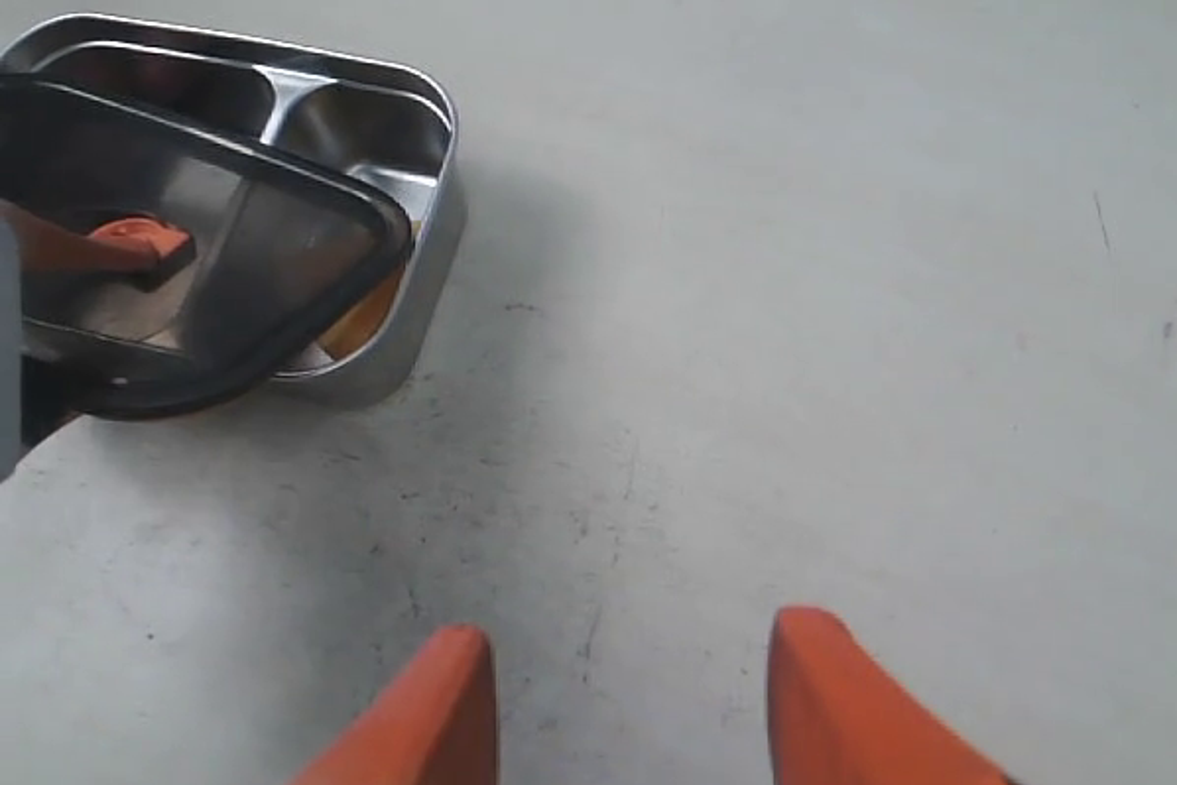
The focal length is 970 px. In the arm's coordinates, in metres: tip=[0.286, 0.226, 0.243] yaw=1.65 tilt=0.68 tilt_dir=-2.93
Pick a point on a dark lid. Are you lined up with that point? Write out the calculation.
Dark lid: pixel (207, 227)
Going straight down, the gripper lands at: (687, 736)
Error right in the picture ≈ -0.179 m
Error up in the picture ≈ 0.182 m
Picture right, in the arm's axes = (cos(yaw), sin(yaw)) = (cos(1.65), sin(1.65)) = (-0.079, 0.997)
Picture up, in the arm's axes = (-sin(yaw), cos(yaw)) = (-0.997, -0.079)
Move = error right × picture right + error up × picture up = -0.179 × (-0.079, 0.997) + 0.182 × (-0.997, -0.079) = (-0.167, -0.193) m
New position = tip + move = (0.286, 0.226) + (-0.167, -0.193) = (0.119, 0.033) m
Length of the move = √((-0.167)² + (-0.193)²) = 0.255 m
Lined up (within 0.02 m)? 0.255 ≥ 0.02, so no
